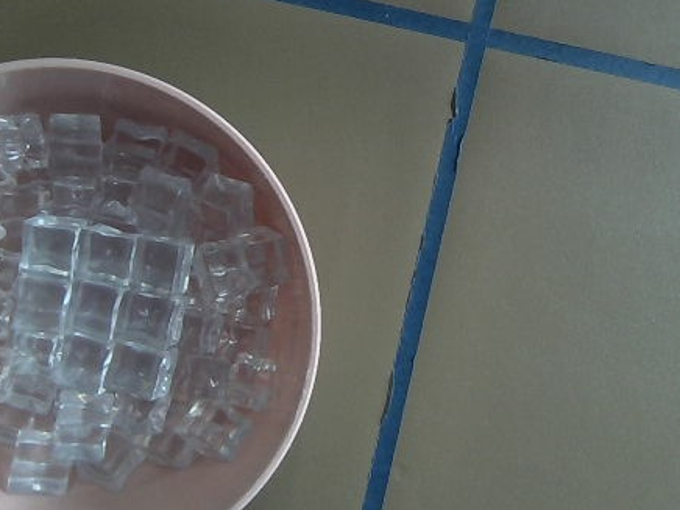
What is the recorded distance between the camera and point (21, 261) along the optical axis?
32.3cm

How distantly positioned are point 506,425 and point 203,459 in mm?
155

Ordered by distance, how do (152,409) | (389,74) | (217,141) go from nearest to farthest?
(217,141)
(152,409)
(389,74)

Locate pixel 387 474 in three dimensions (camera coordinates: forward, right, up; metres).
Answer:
(0.384, 0.025, -0.115)

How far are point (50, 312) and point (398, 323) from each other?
0.545 ft

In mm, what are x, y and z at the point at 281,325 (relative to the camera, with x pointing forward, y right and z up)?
(322, -26, -31)

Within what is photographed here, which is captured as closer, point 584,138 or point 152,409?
point 152,409

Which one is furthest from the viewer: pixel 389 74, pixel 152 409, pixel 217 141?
pixel 389 74

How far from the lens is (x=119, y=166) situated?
326 millimetres

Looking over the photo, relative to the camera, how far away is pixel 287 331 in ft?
1.041

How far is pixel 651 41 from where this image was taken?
35.9 cm

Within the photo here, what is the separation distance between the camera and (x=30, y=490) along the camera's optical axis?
0.333 meters

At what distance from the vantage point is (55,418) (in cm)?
33.4

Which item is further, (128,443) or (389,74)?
(389,74)

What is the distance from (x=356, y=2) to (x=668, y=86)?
0.167 meters

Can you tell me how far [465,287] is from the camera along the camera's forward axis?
0.374 m

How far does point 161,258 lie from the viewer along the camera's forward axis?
1.050 ft

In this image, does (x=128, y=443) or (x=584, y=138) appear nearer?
(x=128, y=443)

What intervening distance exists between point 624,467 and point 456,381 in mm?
100

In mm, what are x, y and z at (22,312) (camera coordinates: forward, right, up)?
(327, -140, -25)

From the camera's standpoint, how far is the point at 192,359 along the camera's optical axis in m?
0.329

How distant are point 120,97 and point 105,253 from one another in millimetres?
68

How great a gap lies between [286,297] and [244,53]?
0.435ft
